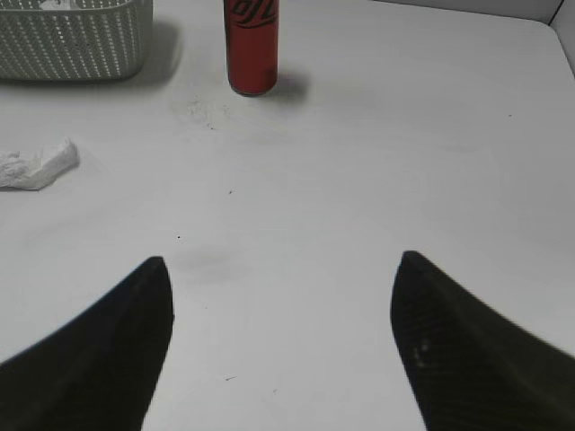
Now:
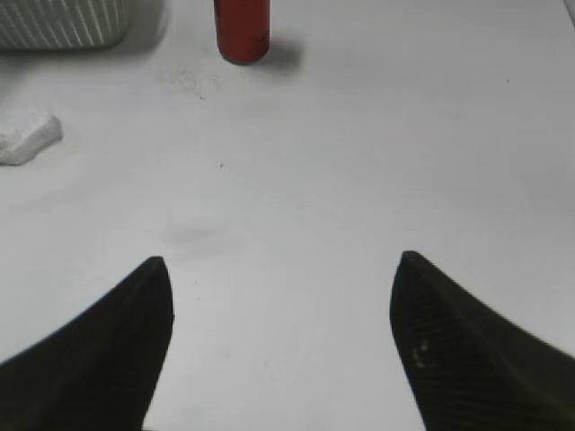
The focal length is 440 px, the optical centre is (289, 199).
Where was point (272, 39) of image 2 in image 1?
[280, 71]
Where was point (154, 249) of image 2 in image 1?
hidden
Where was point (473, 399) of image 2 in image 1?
on the gripper
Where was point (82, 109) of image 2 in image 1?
[99, 137]
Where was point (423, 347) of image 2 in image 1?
on the gripper
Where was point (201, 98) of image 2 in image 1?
[212, 127]
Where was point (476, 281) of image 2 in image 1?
hidden
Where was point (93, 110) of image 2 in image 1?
[110, 139]
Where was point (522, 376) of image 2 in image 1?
on the gripper
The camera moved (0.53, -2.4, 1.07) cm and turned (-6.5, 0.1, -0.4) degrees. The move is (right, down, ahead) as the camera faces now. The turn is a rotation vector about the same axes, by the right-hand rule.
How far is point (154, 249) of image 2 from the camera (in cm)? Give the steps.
Same point in image 1: hidden, so can't triangulate
Depth by eye ≈ 32.3 cm
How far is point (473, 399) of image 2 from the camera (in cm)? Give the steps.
Same point in image 1: it moves with the camera, so can't triangulate
Depth by eye ≈ 7.7 cm
